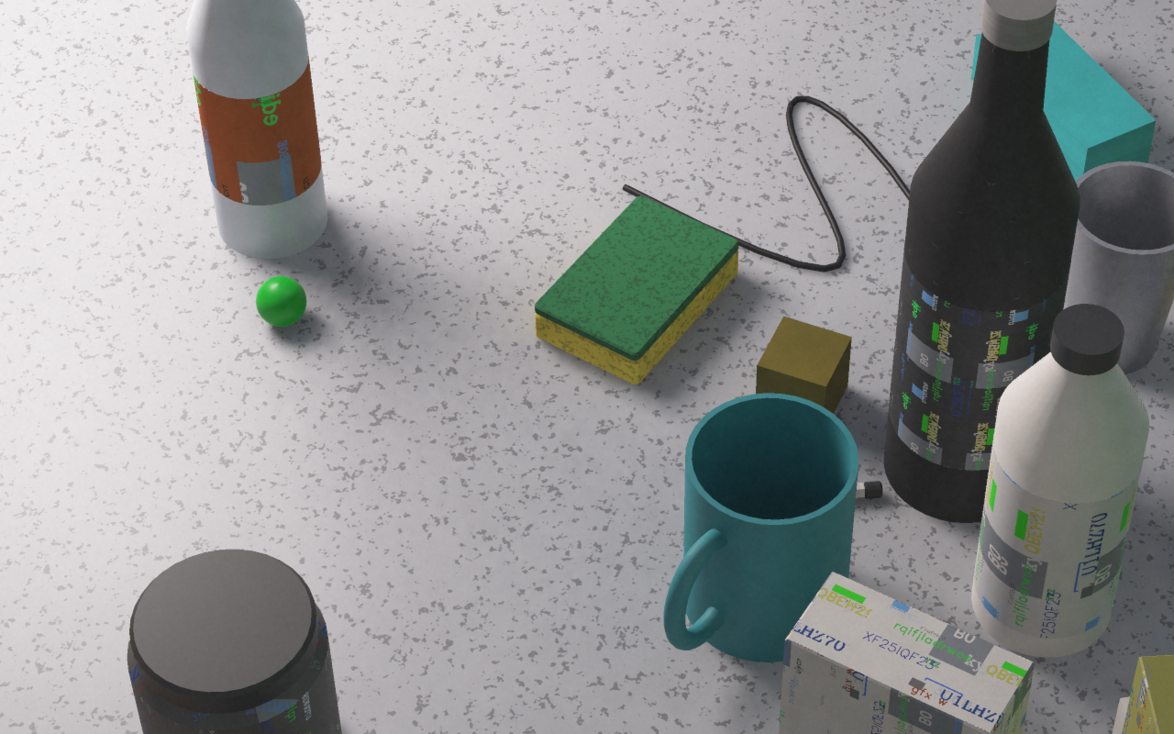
I want to know how far the bottle at (1060, 491) is from the camera. Answer in a sentence. The estimated depth of the bottle at (1060, 491) from the camera is 1.19 metres.
Distance from camera: which is greater, the spot at pixel (1152, 661) or the spot at pixel (901, 399)? Answer in a sentence. Comparing the spot at pixel (1152, 661) with the spot at pixel (901, 399), the object at greater depth is the spot at pixel (901, 399).
The mug at (753, 555): less than 0.77 metres from camera? (yes/no) no
What's the depth of the jar at (231, 650) in this frame? Answer in a sentence. The camera is separated from the jar at (231, 650) by 1.17 metres.
depth from camera for the spot at pixel (676, 238)
Answer in a sentence. The image puts the spot at pixel (676, 238) at a depth of 1.44 metres.
